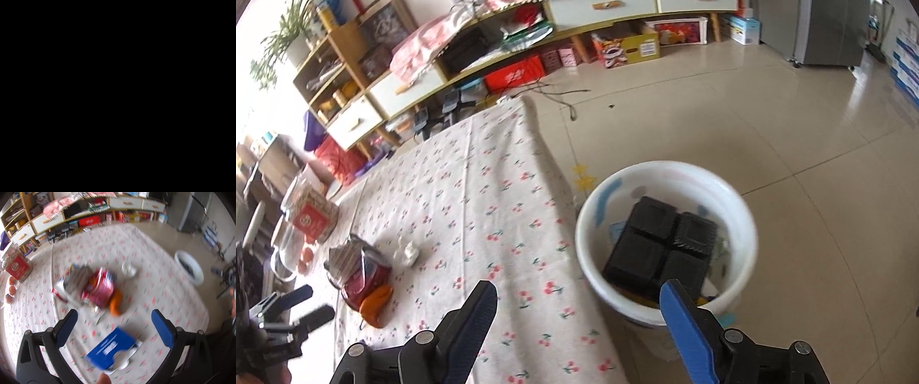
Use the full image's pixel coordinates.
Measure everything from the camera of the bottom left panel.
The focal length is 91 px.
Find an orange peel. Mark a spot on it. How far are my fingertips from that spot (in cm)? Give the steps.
Where the fingertips would meet: pixel (114, 308), depth ≈ 13.1 cm
Orange peel: pixel (116, 302), depth ≈ 17.8 cm
Ahead = object depth - fingertip depth = 17.8 - 13.1 = 4.7 cm
Right of the fingertips ≈ 0.5 cm
Down from the fingertips ≈ 0.1 cm
Distance = √(ahead² + right² + down²) = √(4.7² + 0.5² + 0.1²) = 4.7 cm
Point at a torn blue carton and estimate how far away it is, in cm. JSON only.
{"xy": [110, 348], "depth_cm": 13.8}
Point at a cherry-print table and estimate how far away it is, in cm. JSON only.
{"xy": [155, 254], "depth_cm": 28.4}
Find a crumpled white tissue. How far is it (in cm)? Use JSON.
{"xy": [129, 269], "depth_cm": 22.6}
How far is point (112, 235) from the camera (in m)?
0.321
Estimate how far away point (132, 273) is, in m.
0.224
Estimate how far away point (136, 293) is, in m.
0.214
